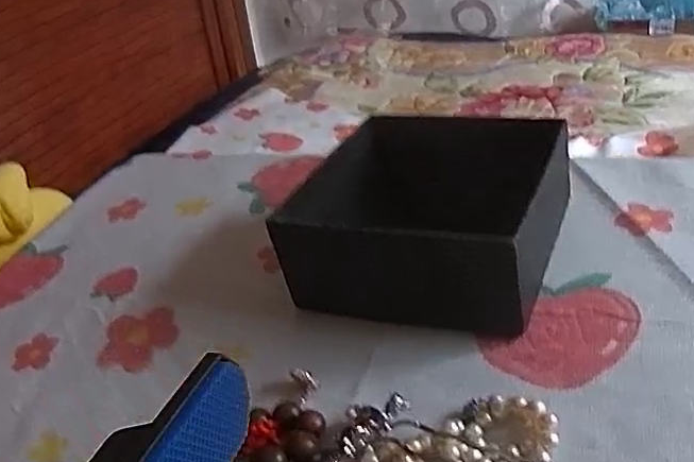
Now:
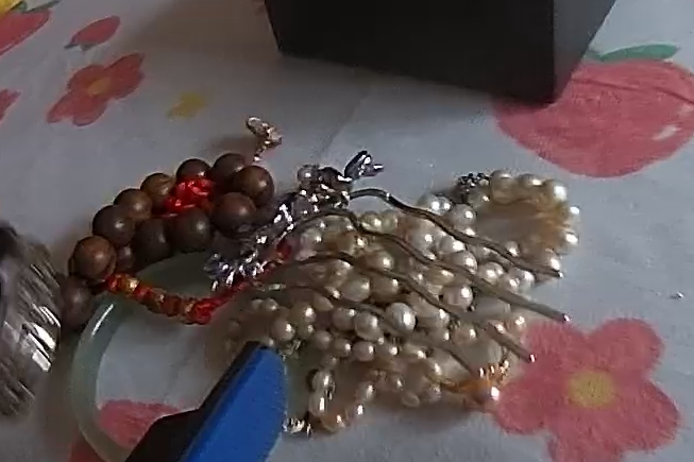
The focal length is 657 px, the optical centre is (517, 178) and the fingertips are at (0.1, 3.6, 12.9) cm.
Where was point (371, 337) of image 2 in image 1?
out of view
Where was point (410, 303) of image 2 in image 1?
out of view
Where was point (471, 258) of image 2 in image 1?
[488, 461]
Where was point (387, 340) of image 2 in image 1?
out of view
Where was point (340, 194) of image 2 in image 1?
[383, 426]
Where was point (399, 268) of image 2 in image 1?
out of view
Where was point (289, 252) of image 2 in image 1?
out of view
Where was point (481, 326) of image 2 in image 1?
out of view
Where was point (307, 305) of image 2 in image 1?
out of view
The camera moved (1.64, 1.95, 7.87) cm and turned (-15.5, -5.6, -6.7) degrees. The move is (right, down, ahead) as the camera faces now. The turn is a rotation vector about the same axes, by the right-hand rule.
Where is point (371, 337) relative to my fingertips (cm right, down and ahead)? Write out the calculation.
Match in image 1: out of view, so can't triangulate
Estimated depth ~ 15.0 cm
Right of the camera ~ -3.5 cm
Down from the camera ~ 3.8 cm
From the fingertips = (right, down, depth) - fingertips = (-3.5, 3.8, 15.0) - (0.1, 3.6, 12.9) = (-3.6, 0.2, 2.1) cm
Between the fingers? no
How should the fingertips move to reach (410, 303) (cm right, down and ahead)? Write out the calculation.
Match in image 1: out of view, so can't triangulate
Estimated depth ~ 15.5 cm
Right of the camera = (x - centre x) * depth / focal length = (410 - 517) * 15.5 / 657 = -2.5 cm
Down from the camera = (y - centre y) * depth / focal length = (303 - 178) * 15.5 / 657 = 2.9 cm
From the fingertips = (right, down, depth) - fingertips = (-2.5, 2.9, 15.5) - (0.1, 3.6, 12.9) = (-2.6, -0.7, 2.6) cm
Between the fingers? no
